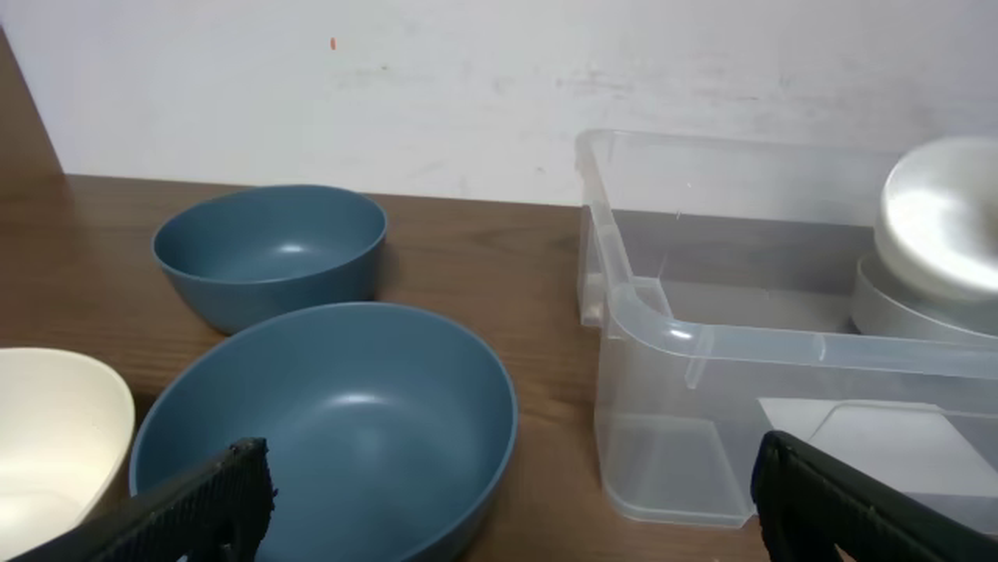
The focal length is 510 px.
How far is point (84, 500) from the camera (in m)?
0.25
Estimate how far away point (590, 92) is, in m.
0.54
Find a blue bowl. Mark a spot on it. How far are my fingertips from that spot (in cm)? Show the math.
Where the fingertips would meet: at (497, 461), depth: about 9.5 cm
Blue bowl: at (268, 252), depth: about 46.2 cm
Forward = object depth - fingertip depth = 46.2 - 9.5 = 36.7 cm
Right of the fingertips: about -21.3 cm
Down from the fingertips: about -6.1 cm
Total distance = sqrt(forward^2 + right^2 + down^2) = sqrt(36.7^2 + (-21.3)^2 + (-6.1)^2) = 42.9 cm
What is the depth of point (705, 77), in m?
0.53
